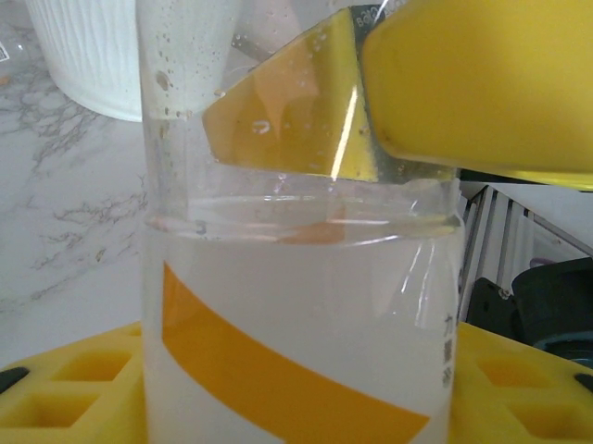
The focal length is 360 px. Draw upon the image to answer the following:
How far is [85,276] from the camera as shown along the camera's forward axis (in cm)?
32.3

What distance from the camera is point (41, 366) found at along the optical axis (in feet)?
0.216

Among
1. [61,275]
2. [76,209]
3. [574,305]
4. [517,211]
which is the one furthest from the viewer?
[517,211]

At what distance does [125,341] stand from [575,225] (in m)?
0.712

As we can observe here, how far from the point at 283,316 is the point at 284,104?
34 millimetres

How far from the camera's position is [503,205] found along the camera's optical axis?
0.598 m

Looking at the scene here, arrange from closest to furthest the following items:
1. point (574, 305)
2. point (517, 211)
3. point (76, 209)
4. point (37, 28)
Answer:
point (574, 305) < point (76, 209) < point (37, 28) < point (517, 211)

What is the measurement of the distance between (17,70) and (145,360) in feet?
1.723

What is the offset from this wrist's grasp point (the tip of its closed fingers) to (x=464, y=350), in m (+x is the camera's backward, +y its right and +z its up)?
(0.022, 0.033, 0.003)

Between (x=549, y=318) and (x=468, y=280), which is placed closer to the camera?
(x=549, y=318)

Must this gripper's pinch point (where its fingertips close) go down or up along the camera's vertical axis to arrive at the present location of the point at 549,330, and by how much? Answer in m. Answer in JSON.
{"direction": "down", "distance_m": 0.062}

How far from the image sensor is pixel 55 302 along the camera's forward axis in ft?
0.992

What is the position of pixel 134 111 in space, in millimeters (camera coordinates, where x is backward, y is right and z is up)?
(-435, -194, 132)

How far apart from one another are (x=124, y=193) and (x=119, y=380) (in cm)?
36.1

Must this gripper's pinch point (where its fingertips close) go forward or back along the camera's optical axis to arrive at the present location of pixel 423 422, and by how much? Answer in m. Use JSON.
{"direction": "back", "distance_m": 0.041}

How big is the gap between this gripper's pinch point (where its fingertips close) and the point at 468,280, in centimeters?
44.1

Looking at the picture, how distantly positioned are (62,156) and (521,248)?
0.623 metres

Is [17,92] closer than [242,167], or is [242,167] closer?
[242,167]

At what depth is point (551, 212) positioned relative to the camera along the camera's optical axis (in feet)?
1.950

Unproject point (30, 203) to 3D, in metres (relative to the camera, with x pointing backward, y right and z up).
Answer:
(-0.346, -0.256, 0.016)

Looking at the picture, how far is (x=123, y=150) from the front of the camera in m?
0.419

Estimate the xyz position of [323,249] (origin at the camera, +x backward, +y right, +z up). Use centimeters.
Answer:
(-5.3, 0.4, -0.4)

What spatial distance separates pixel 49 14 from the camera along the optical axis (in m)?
0.353

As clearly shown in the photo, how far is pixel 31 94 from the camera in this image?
425 millimetres

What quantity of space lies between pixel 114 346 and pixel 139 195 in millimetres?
348

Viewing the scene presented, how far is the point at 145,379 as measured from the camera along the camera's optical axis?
0.064 m

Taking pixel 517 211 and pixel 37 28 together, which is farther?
pixel 517 211
